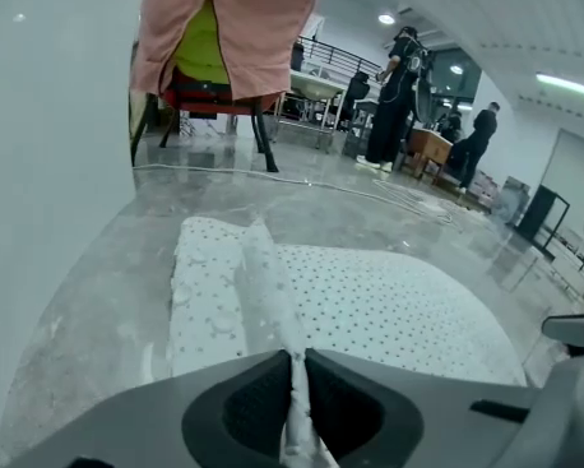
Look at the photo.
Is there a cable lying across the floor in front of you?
Yes, a thin white cable runs across the floor.
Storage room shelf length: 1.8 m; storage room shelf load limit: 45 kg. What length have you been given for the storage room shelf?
1.8 m
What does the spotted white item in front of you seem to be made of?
It seems to be made of soft fabric.
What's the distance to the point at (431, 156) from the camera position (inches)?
Approx. 101.0 inches
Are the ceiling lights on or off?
The ceiling lights are on.
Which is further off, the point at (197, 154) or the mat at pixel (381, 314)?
The point at (197, 154)
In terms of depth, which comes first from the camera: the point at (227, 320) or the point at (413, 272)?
The point at (227, 320)
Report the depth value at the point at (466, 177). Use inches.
Approx. 103.8 inches
